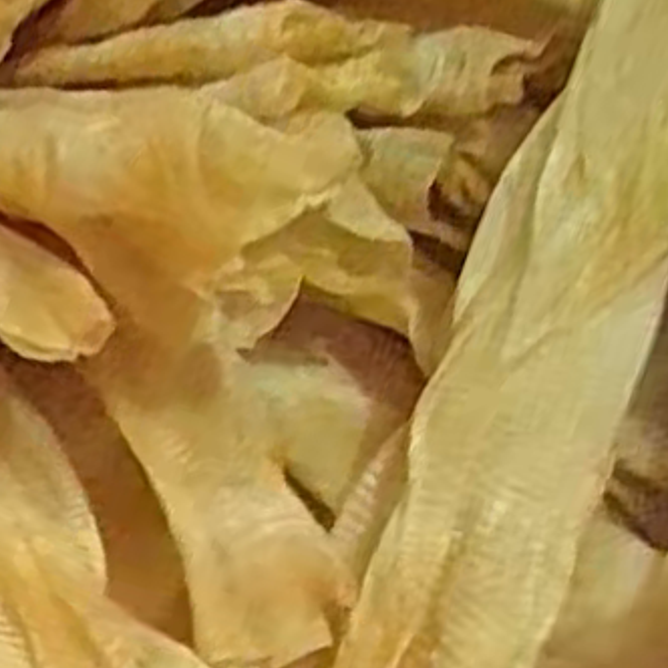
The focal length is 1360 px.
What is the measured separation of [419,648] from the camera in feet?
1.258

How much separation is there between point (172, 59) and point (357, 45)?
0.063m

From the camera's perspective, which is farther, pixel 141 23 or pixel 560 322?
pixel 141 23

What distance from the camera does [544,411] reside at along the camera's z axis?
1.381ft

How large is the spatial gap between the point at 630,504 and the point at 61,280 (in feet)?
0.763

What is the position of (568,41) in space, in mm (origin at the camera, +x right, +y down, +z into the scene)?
(84, -104, 497)

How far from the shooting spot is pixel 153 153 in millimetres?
370

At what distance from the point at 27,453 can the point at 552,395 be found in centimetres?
16.5

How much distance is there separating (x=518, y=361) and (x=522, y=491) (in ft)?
0.141

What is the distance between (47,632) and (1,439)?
7.5cm

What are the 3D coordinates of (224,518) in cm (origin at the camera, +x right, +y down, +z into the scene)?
(-3.4, 5.6, 41.1)

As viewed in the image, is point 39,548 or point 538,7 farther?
point 538,7

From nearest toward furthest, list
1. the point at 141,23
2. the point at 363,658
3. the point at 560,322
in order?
the point at 363,658 < the point at 560,322 < the point at 141,23

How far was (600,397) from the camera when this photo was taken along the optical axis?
1.393 feet

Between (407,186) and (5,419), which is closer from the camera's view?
(5,419)

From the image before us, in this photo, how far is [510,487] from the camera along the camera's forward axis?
409 mm

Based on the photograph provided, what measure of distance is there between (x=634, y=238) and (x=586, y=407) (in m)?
0.063

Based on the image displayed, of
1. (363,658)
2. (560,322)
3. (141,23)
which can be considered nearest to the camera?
(363,658)

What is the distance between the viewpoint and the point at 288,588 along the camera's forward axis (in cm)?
40.3

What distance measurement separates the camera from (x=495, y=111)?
19.93 inches

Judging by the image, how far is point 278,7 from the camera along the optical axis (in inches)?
17.57

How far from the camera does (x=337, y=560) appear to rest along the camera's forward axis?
41.1 cm

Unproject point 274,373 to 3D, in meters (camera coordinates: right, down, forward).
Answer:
(-0.020, 0.014, 0.467)
